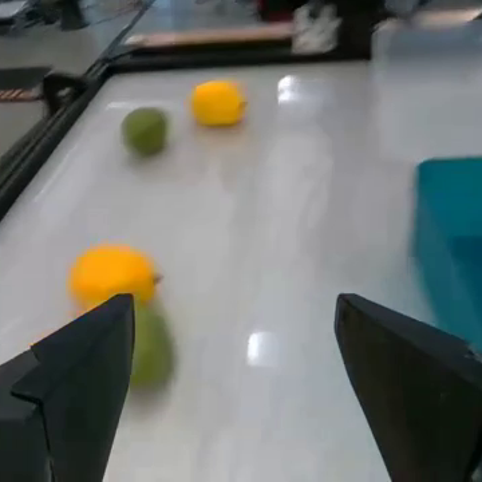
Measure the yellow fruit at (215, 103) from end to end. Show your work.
Actual size ≈ 6.2 cm
Opposite edges: (192, 103), (245, 103)
Size in the image = 245 − 192 = 53 px
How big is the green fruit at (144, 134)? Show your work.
Actual size ≈ 5.0 cm
Opposite edges: (144, 109), (144, 155)
Size in the image = 155 − 109 = 46 px
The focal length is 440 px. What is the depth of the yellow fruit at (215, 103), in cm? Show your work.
Depth = focal length × actual size ÷ size in the image = 440 × 6.2 ÷ 53 = 51.5 cm
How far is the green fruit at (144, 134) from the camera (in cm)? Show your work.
Depth = focal length × actual size ÷ size in the image = 440 × 5.0 ÷ 46 = 47.8 cm
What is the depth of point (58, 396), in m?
0.06
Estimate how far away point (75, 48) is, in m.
3.47
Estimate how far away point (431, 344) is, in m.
0.08
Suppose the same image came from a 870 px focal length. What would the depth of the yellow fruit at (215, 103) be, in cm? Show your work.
Depth = focal length × actual size ÷ size in the image = 870 × 6.2 ÷ 53 = 101.8 cm
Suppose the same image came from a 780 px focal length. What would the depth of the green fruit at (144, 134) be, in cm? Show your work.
Depth = focal length × actual size ÷ size in the image = 780 × 5.0 ÷ 46 = 84.8 cm
